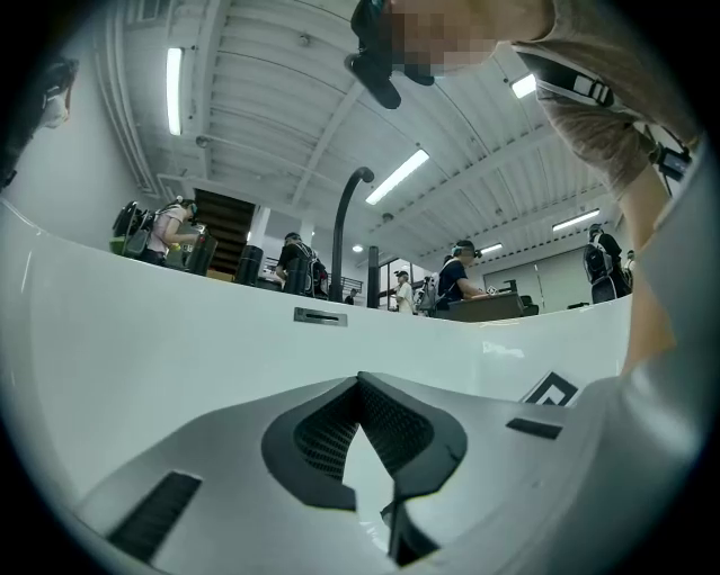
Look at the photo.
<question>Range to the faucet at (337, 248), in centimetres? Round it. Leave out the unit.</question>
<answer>43</answer>
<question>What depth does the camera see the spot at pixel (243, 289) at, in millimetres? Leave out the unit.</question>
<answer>256</answer>
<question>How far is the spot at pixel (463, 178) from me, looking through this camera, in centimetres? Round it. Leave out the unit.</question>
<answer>208</answer>
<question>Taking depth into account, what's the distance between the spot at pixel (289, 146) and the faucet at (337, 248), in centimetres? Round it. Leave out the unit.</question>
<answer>259</answer>
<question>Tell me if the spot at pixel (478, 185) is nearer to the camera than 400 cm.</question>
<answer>Yes</answer>
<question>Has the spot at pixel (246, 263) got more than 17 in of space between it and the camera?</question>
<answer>No</answer>
